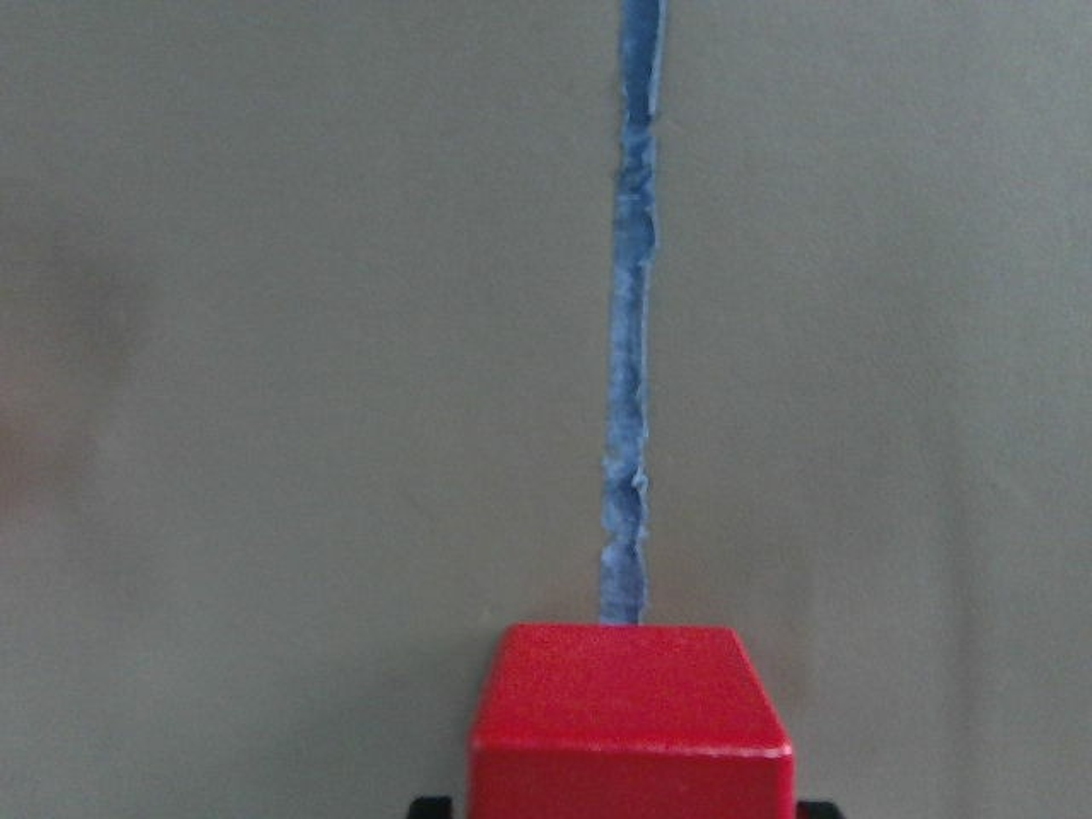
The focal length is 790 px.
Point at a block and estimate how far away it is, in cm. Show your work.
Pixel: (604, 720)
Edges: (476, 721), (778, 721)
Size in the image = 778 - 476 = 302 px
Physical size ≈ 4.8 cm
Depth = focal length × physical size / size in the image = 790 × 4.8 / 302 = 12.6 cm
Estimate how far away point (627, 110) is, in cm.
16.1
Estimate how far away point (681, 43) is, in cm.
15.9
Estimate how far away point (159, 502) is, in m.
0.176
